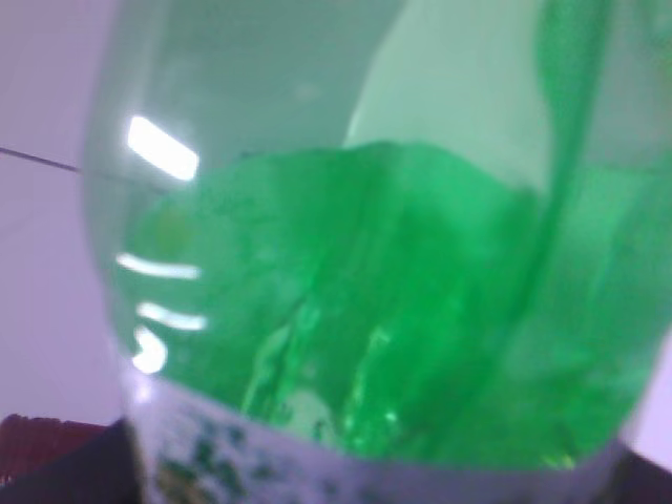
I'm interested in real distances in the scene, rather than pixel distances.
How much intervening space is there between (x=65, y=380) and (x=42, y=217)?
112mm

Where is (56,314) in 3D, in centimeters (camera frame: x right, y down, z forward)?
(-18.6, 5.0, 34.1)

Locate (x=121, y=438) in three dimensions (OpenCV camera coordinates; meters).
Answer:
(-0.032, 0.029, 0.076)

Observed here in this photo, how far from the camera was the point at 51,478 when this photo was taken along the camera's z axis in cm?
6.5

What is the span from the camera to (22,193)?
1.062ft

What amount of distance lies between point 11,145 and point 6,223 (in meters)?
0.05

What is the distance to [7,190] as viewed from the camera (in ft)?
1.06

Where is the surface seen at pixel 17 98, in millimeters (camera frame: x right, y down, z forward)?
(-193, -83, 311)

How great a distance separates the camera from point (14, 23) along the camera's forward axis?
0.31 metres

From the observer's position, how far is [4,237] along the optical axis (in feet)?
1.08

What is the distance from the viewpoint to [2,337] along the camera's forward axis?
1.133ft

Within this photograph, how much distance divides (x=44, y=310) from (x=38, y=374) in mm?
47

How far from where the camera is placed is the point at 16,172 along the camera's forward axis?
1.052 feet

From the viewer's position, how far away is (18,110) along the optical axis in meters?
0.31

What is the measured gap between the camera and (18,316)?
1.120 ft
